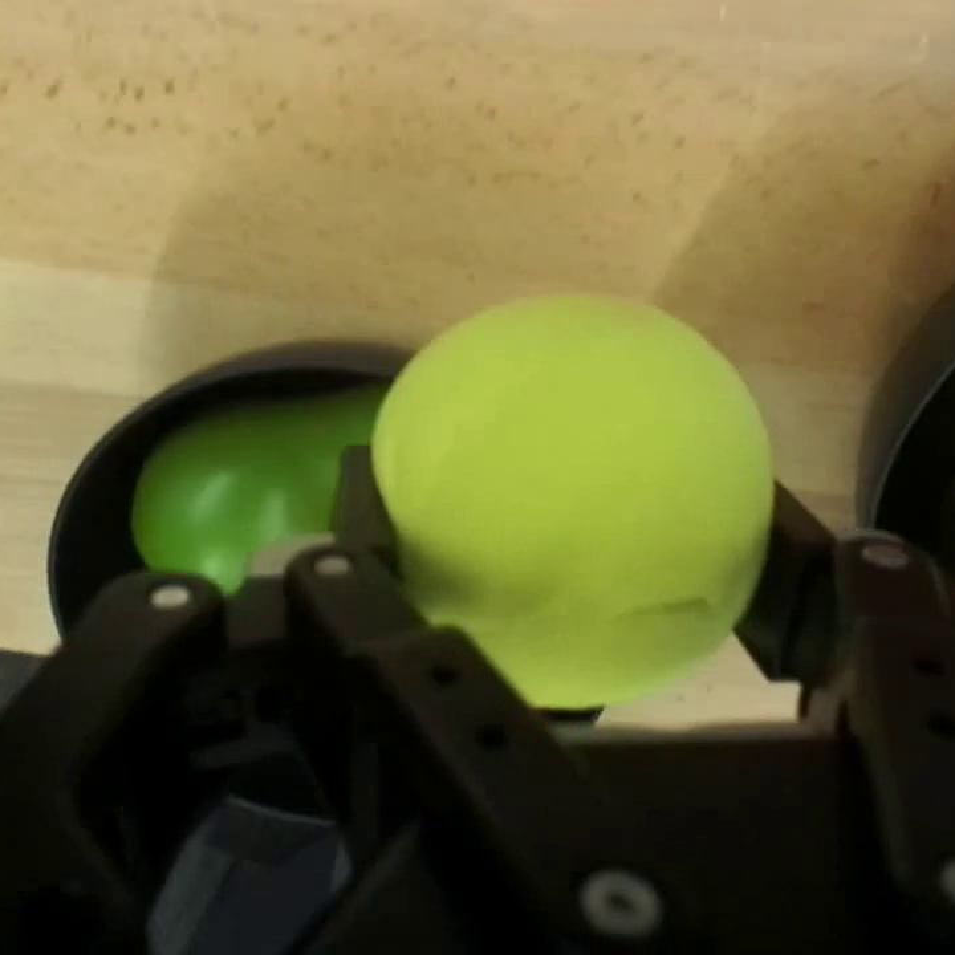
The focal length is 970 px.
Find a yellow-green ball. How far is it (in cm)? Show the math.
Location: (573, 446)
Endpoints: (401, 546), (769, 447)
Size in pixels = √((769 - 401)² + (546 - 447)²) = 381 px
Actual size ≈ 5.6 cm
Depth = focal length × actual size / size in pixels = 970 × 5.6 / 381 = 14.3 cm
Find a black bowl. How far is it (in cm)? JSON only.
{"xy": [301, 369], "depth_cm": 26.4}
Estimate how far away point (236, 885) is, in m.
1.492
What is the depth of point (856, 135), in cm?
26.4
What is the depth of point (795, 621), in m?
0.137
